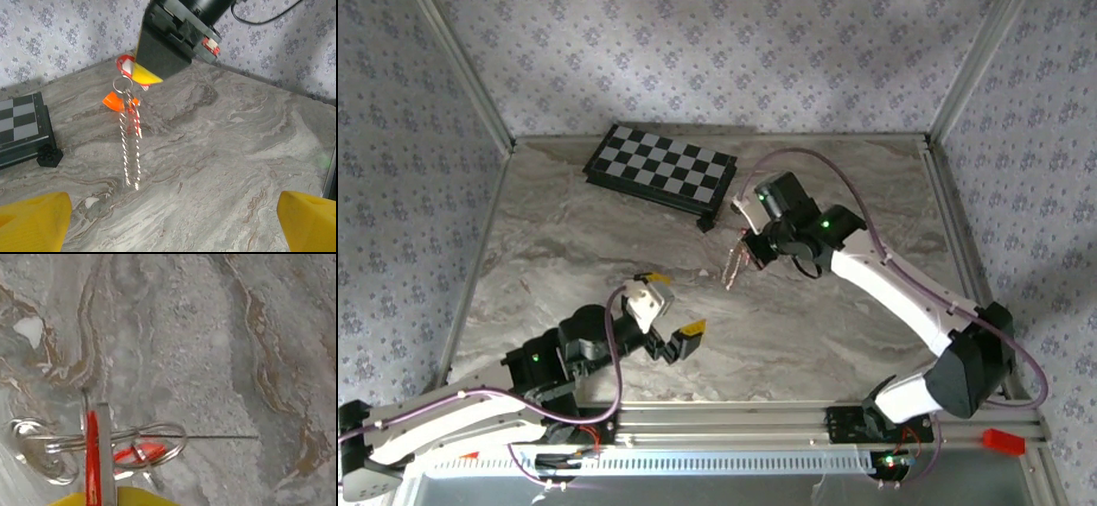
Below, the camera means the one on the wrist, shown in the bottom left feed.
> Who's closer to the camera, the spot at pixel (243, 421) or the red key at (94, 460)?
The red key at (94, 460)
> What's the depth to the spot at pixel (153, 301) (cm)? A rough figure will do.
30 cm
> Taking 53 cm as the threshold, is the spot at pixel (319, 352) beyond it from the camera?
No
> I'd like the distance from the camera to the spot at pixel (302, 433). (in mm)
306 mm
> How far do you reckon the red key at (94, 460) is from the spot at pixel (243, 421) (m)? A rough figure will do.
0.24 m
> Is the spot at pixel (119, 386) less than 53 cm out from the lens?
Yes
